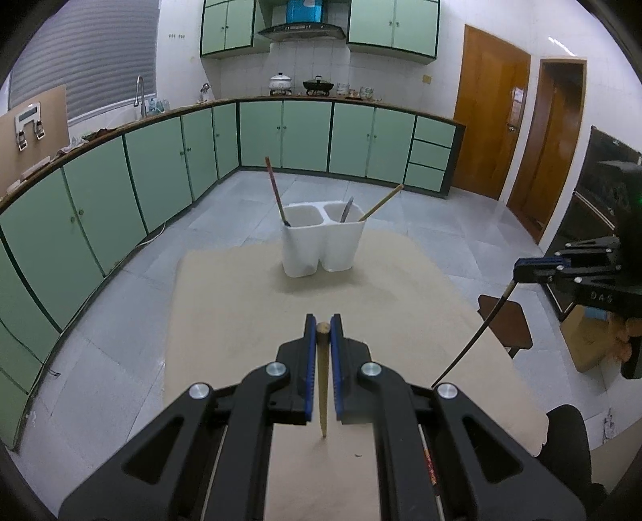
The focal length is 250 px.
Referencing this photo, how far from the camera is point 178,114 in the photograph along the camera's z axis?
4.050ft

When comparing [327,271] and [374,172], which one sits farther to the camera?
[374,172]

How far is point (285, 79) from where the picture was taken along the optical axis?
1.898 metres

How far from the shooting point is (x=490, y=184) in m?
2.404

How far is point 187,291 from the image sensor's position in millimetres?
421

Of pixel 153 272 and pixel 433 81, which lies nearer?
pixel 153 272

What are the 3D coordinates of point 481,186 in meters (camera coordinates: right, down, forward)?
(1.941, -0.942, 2.451)

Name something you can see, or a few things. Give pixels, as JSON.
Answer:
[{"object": "tapered wooden chopstick", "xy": [322, 380]}]

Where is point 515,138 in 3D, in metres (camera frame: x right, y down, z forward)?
(2.263, -1.468, 1.933)

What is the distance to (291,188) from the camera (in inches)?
80.02

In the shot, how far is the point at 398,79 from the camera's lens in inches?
76.29

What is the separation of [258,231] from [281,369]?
4.884 ft

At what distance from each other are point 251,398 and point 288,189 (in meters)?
2.076

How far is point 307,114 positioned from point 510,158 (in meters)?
2.390

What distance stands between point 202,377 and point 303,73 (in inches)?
110.99

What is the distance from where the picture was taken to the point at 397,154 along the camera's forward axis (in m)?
2.005

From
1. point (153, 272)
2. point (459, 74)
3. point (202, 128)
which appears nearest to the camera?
point (153, 272)

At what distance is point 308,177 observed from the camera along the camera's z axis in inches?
89.34
